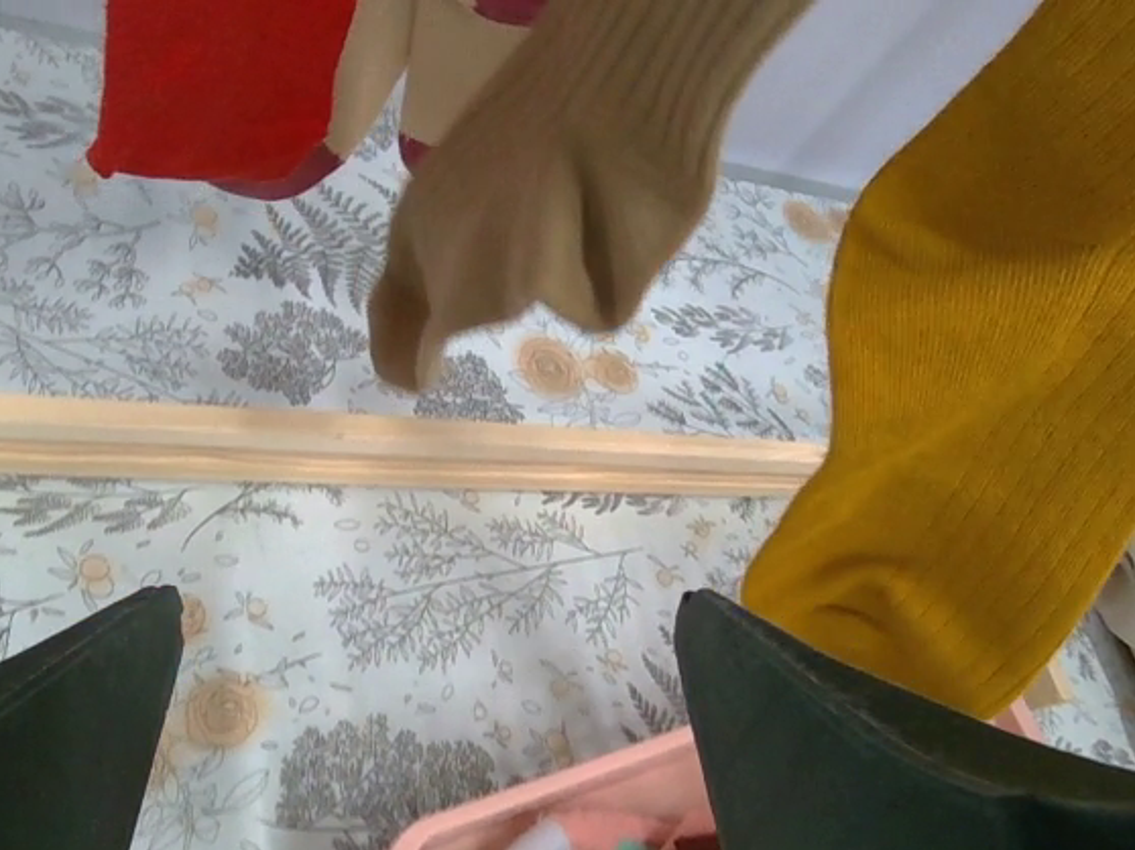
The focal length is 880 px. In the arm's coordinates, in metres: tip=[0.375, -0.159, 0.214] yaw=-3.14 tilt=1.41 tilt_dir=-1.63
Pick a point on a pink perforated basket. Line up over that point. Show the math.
Pink perforated basket: at (479, 822)
Where the gripper would land: (232, 816)
Error right in the picture ~ 0.066 m
Error up in the picture ~ -0.008 m
Picture right, in the arm's axes = (cos(yaw), sin(yaw)) = (cos(-3.14), sin(-3.14)) = (-1.000, -0.002)
Picture up, in the arm's axes = (-sin(yaw), cos(yaw)) = (0.002, -1.000)
Move = error right * picture right + error up * picture up = 0.066 * (-1.000, -0.002) + (-0.008) * (0.002, -1.000) = (-0.066, 0.008) m
Goal = tip + move = (0.375, -0.159) + (-0.066, 0.008) = (0.309, -0.151) m
Length of the move = sqrt((-0.066)**2 + 0.008**2) = 0.066 m
Lined up before the move (within 0.02 m)? 0.066 >= 0.02, so no
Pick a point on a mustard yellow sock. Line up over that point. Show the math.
Mustard yellow sock: at (1064, 293)
Where the gripper would land: (232, 816)
Error right in the picture ~ 0.107 m
Error up in the picture ~ 0.059 m
Picture right, in the arm's axes = (cos(yaw), sin(yaw)) = (cos(-3.14), sin(-3.14)) = (-1.000, -0.002)
Picture up, in the arm's axes = (-sin(yaw), cos(yaw)) = (0.002, -1.000)
Move = error right * picture right + error up * picture up = 0.107 * (-1.000, -0.002) + 0.059 * (0.002, -1.000) = (-0.107, -0.059) m
Goal = tip + move = (0.375, -0.159) + (-0.107, -0.059) = (0.268, -0.218) m
Length of the move = sqrt((-0.107)**2 + (-0.059)**2) = 0.122 m
Lined up before the move (within 0.02 m)? 0.122 >= 0.02, so no
